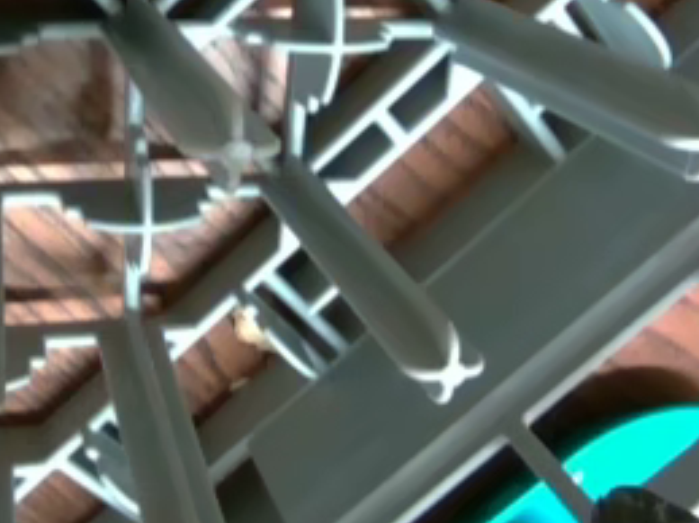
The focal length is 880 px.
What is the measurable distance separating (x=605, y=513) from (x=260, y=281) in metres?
0.12

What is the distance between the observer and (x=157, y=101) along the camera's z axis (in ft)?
0.41

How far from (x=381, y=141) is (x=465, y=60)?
0.03m

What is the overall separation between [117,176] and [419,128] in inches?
2.80

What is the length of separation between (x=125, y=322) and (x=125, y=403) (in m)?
0.03

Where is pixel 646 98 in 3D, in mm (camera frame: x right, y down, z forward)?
(45, -25, 145)

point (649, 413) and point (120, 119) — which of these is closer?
point (120, 119)

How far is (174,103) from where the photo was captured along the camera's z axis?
121 millimetres

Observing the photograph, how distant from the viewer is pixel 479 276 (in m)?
0.22

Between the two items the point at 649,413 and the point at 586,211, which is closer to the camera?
the point at 586,211

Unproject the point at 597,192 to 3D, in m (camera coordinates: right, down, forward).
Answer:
(0.056, -0.016, 0.218)

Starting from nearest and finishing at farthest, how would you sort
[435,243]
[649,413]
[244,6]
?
[244,6]
[435,243]
[649,413]

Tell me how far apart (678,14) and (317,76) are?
107mm

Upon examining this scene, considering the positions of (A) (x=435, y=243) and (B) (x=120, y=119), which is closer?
(B) (x=120, y=119)

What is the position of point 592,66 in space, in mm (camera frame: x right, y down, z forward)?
(40, -33, 158)

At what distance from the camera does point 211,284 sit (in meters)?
0.22

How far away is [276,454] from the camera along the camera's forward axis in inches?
8.80

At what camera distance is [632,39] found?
8.01 inches

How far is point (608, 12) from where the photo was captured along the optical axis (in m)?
0.20

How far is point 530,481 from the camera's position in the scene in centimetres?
28.2

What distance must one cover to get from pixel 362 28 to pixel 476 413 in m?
0.09

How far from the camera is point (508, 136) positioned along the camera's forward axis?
0.784ft

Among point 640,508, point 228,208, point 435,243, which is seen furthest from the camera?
point 435,243
